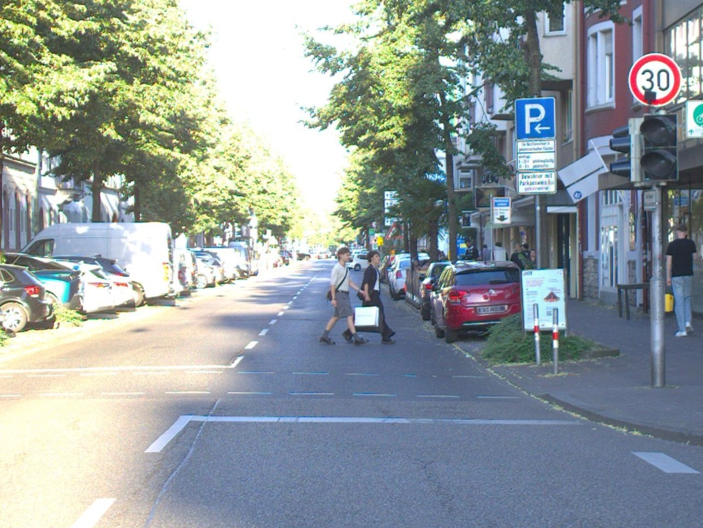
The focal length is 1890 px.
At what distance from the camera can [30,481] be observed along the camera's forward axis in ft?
41.5

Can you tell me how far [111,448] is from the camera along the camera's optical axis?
1490 centimetres

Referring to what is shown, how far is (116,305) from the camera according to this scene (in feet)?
155

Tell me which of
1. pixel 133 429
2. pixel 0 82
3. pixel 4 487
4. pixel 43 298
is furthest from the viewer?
pixel 43 298

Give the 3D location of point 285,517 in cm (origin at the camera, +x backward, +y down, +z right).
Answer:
(-1091, 145, -38)

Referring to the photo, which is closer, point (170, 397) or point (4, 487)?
point (4, 487)

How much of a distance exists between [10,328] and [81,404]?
1407 cm

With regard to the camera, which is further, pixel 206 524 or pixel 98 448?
pixel 98 448

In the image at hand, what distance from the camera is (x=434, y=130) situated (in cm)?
5260

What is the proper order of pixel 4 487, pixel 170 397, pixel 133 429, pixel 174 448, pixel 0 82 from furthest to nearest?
1. pixel 0 82
2. pixel 170 397
3. pixel 133 429
4. pixel 174 448
5. pixel 4 487

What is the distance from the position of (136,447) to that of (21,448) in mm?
932

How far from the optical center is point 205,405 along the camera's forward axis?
62.7ft

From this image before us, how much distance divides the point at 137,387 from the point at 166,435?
6428 millimetres

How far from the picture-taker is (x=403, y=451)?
14.7 meters

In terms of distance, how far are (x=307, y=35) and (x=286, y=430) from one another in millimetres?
36567

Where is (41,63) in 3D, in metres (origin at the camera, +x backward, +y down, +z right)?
(-34.33, -3.62, -5.63)

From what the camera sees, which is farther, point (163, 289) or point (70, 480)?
point (163, 289)

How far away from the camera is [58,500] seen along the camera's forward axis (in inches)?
456

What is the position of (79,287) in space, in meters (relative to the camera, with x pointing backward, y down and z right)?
(-44.40, 0.54, -6.40)

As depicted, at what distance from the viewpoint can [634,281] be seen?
158 ft

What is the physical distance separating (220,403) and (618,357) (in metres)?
9.48

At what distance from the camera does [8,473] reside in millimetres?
13117

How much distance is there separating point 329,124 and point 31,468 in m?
39.3
